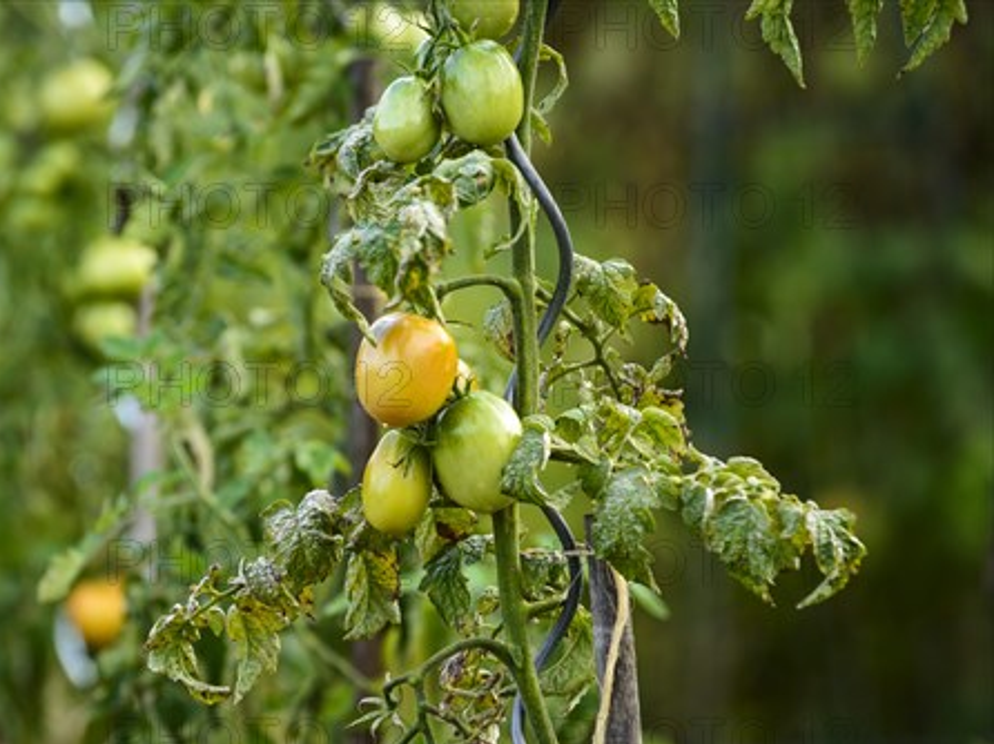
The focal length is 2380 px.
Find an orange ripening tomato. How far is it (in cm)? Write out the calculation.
Position in the image: (406, 368)
Edges: (386, 424), (424, 319)
Size in the image = √((424 − 386)² + (424 − 319)²) = 112 px
Physical size ≈ 5.6 cm
Depth = focal length × physical size / size in the image = 2380 × 5.6 / 112 = 119.0 cm
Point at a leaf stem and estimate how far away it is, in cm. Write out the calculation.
Position in the image: (446, 656)
Edges: (382, 689), (504, 644)
Size in the image = √((504 − 382)² + (689 − 644)²) = 130 px
Physical size ≈ 6.7 cm
Depth = focal length × physical size / size in the image = 2380 × 6.7 / 130 = 122.7 cm
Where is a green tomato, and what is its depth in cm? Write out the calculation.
Position in the image: (475, 451)
Edges: (469, 508), (482, 390)
Size in the image = √((482 − 469)² + (508 − 390)²) = 119 px
Physical size ≈ 5.9 cm
Depth = focal length × physical size / size in the image = 2380 × 5.9 / 119 = 118.0 cm
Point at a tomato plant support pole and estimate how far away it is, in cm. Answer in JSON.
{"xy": [618, 705], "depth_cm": 128.5}
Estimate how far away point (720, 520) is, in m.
1.18
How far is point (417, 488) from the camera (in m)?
1.21
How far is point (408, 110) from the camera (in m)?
1.19
